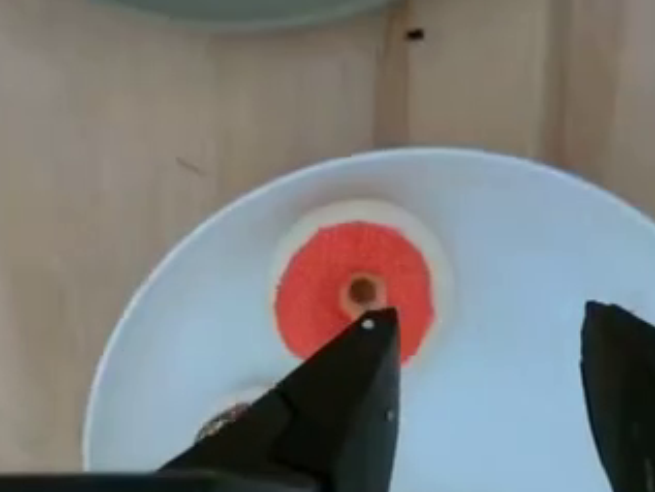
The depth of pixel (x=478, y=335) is 201 mm.
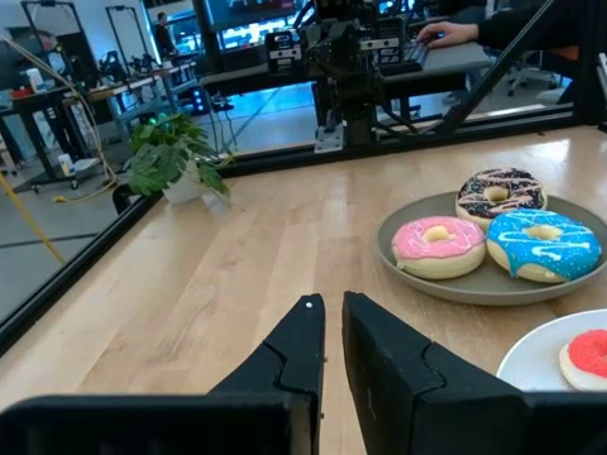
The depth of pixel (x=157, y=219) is 660 mm.
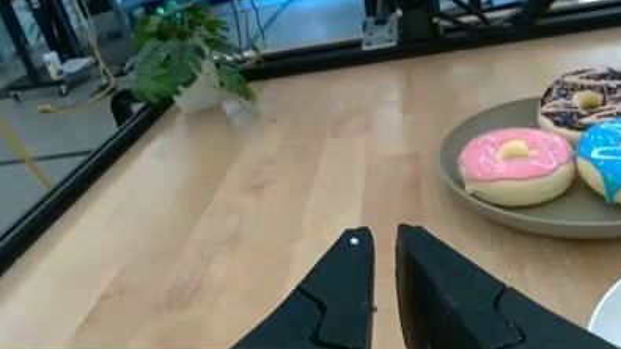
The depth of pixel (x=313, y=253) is 383 mm.
